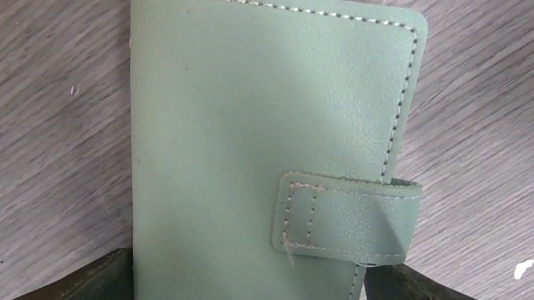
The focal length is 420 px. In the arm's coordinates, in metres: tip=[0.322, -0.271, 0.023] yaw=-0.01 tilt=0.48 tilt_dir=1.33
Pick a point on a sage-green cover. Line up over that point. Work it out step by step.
Sage-green cover: pixel (275, 73)
Spot straight below the gripper: (247, 256)
Error right in the image ≈ 0.004 m
Error up in the image ≈ 0.065 m
Image right, in the arm's axes = (cos(yaw), sin(yaw)) = (cos(-0.01), sin(-0.01)) = (1.000, -0.010)
Image up, in the arm's axes = (-sin(yaw), cos(yaw)) = (0.010, 1.000)
Move = error right × image right + error up × image up = 0.004 × (1.000, -0.010) + 0.065 × (0.010, 1.000) = (0.005, 0.065) m
New position = tip + move = (0.322, -0.271) + (0.005, 0.065) = (0.327, -0.206) m
Distance to move = √(0.005² + 0.065²) = 0.065 m
Lined up to begin with (within 0.02 m)? 0.065 ≥ 0.02, so no
